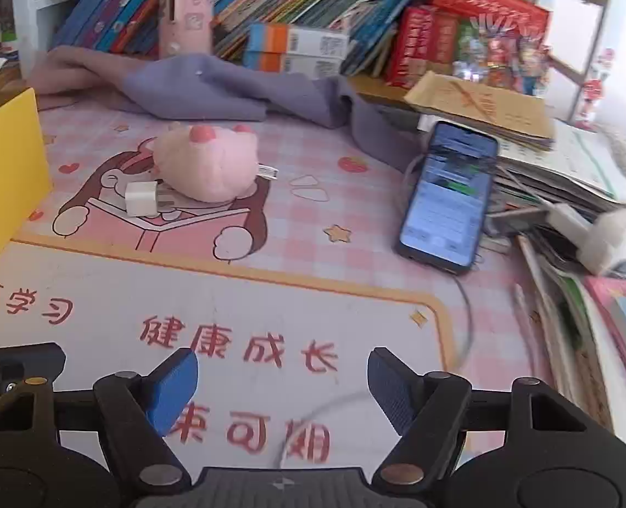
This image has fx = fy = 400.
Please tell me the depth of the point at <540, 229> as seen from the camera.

38.4 cm.

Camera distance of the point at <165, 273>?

31.0 cm.

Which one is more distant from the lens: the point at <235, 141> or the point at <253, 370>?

The point at <235, 141>.

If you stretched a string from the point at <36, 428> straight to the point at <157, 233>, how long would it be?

30.0 cm.

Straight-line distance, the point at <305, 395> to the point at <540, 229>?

30.1 cm.

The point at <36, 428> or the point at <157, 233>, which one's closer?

The point at <36, 428>.

